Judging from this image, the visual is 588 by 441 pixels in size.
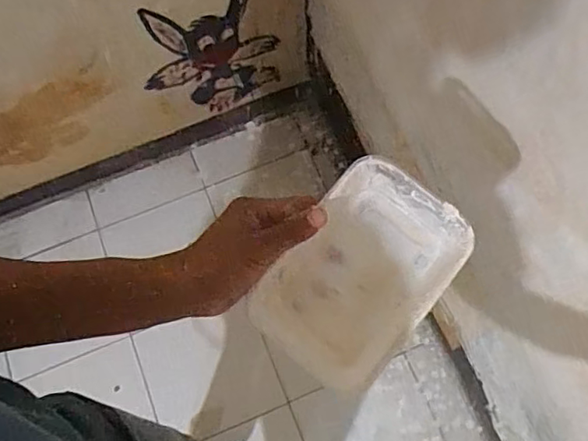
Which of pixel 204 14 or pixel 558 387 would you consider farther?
pixel 204 14

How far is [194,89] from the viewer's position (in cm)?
132.8

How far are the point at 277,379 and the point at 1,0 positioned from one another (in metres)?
0.93

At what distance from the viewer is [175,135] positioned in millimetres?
1497

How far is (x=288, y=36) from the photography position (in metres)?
1.35

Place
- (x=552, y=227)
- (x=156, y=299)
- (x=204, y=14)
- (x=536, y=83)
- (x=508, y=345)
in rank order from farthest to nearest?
1. (x=204, y=14)
2. (x=508, y=345)
3. (x=552, y=227)
4. (x=536, y=83)
5. (x=156, y=299)

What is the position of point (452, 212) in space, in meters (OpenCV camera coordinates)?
(0.128, -0.007, 0.468)

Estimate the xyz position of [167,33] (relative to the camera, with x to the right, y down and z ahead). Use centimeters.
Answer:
(-25.5, -37.5, 117.2)

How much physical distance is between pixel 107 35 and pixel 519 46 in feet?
2.65

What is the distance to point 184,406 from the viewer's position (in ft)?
4.44

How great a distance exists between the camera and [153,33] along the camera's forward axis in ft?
3.81

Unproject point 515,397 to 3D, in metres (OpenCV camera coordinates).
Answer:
(0.390, 0.312, 1.017)

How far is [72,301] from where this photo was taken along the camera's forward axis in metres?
0.45

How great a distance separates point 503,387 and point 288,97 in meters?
0.86

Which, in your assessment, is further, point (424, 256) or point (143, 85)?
point (143, 85)

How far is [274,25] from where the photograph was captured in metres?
1.31

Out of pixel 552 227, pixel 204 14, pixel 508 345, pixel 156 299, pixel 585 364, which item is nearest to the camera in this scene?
pixel 156 299

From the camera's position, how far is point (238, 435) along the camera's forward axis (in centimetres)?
132.9

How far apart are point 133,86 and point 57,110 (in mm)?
164

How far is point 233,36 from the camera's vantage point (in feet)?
4.03

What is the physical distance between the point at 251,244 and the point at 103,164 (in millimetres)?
1102

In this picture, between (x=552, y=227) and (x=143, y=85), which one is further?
(x=143, y=85)

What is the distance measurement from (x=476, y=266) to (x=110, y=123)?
0.87 meters
